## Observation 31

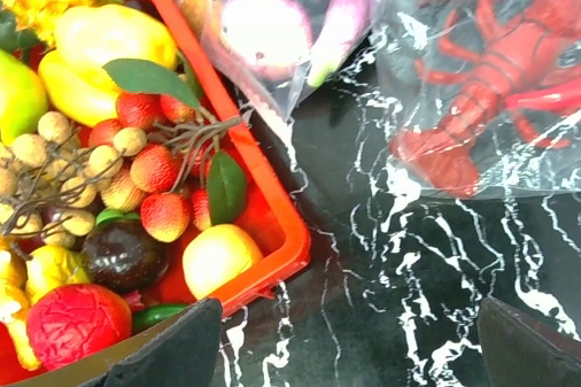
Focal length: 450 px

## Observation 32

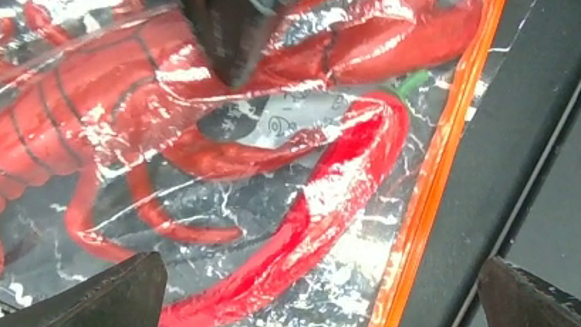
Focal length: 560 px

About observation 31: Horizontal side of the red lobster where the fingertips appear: left
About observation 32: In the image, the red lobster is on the left.
